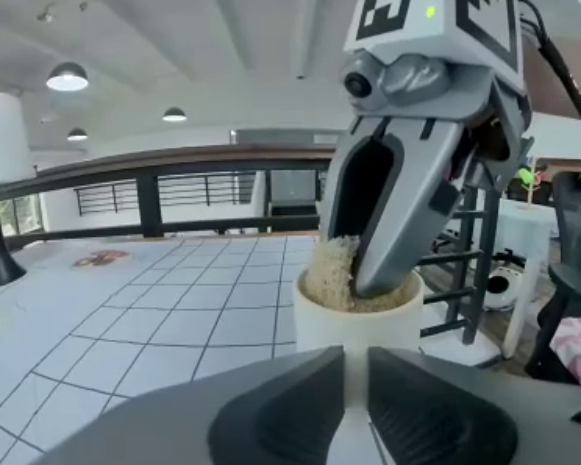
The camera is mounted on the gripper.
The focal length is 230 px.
The camera is separated from point x=274, y=284 by 35cm.
The camera is separated from point x=303, y=426 by 7cm.
The camera is separated from the cream cup at pixel x=358, y=320 by 11cm.
The camera is separated from point x=389, y=300 by 13cm.
The camera is separated from point x=285, y=192 by 642cm.
